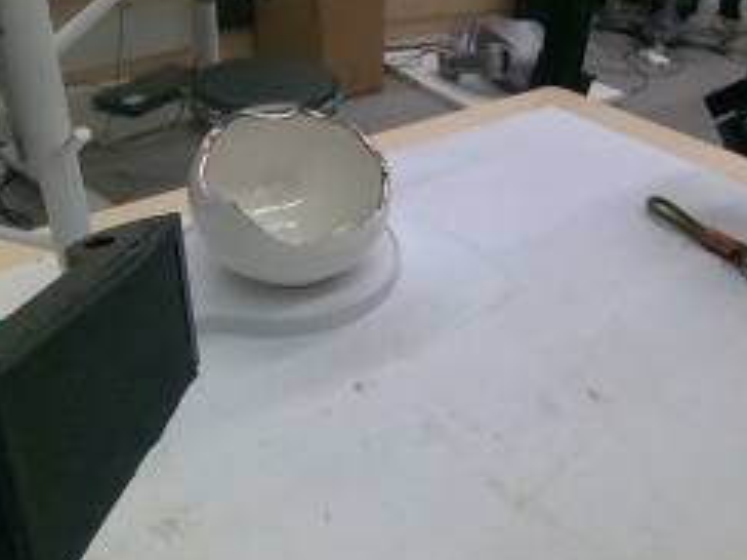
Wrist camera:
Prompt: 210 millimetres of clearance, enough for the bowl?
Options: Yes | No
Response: Yes

